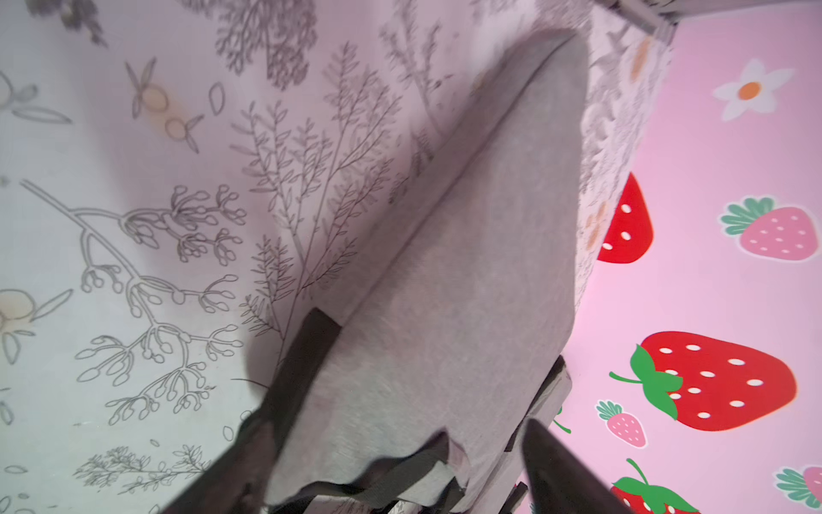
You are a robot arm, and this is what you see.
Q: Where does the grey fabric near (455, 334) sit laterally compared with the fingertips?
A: Right: 3.5 cm.
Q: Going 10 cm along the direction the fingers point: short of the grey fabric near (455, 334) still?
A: Nope.
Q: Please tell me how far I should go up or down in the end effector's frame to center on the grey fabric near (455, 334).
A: Down: 3.2 cm.
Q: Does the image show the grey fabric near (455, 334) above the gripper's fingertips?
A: Yep.
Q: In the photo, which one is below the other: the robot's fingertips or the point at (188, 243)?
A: The robot's fingertips.
